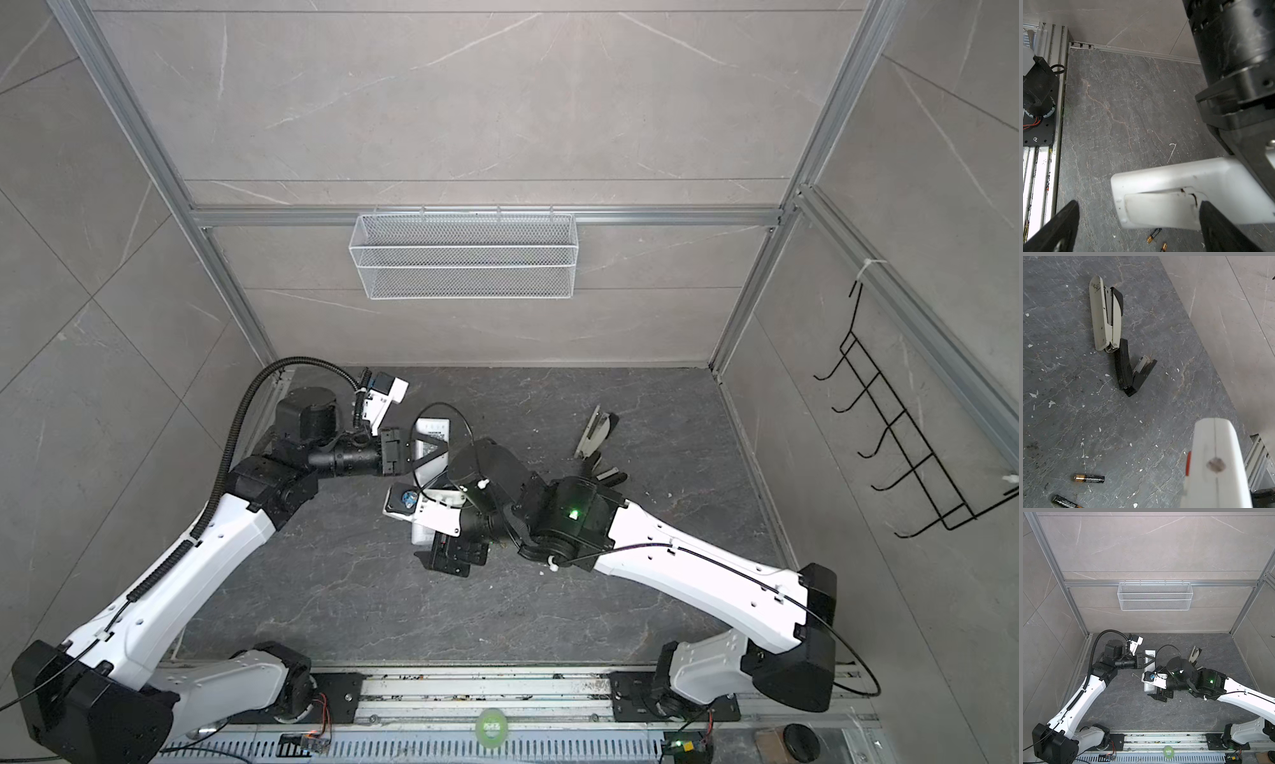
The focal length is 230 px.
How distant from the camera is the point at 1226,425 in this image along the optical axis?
0.084 m

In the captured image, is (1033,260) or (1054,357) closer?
(1054,357)

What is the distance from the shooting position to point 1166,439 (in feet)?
1.652

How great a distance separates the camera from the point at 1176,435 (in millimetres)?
525

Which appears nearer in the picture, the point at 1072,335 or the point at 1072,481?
the point at 1072,481

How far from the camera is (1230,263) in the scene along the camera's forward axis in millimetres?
683

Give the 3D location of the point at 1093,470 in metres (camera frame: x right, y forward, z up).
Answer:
(-0.080, 0.393, -0.130)

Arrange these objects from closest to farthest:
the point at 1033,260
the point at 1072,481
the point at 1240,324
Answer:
the point at 1072,481
the point at 1033,260
the point at 1240,324

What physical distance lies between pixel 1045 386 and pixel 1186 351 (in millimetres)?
388

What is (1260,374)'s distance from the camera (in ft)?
2.307

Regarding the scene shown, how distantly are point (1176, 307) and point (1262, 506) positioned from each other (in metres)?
0.570

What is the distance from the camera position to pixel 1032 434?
37.0cm

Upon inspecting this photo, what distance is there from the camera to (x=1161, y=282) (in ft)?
2.403

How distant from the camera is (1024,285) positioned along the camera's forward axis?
17.97 inches

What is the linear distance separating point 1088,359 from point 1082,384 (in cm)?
5.0

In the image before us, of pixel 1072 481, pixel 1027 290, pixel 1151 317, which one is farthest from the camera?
pixel 1151 317

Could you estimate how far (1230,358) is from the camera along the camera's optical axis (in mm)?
763

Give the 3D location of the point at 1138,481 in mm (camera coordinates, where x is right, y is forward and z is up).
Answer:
(-14, 428, -167)

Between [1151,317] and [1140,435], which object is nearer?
[1140,435]

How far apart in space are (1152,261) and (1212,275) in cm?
19.0

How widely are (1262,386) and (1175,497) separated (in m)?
0.458

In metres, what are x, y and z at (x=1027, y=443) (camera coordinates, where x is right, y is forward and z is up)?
(-0.153, 0.362, -0.077)

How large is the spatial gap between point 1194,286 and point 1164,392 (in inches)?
16.40
